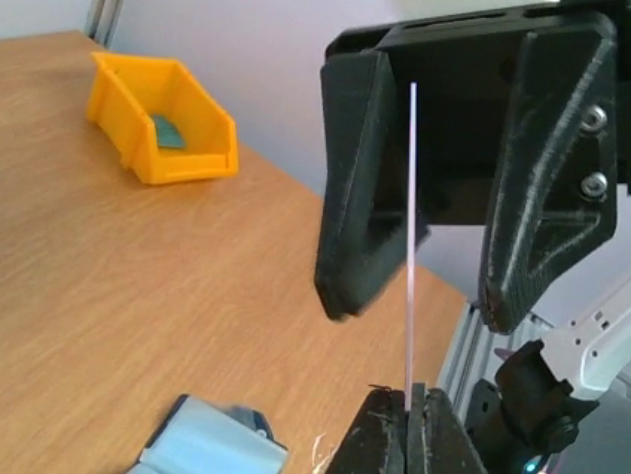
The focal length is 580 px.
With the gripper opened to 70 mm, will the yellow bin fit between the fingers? nope
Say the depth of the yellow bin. about 666 mm
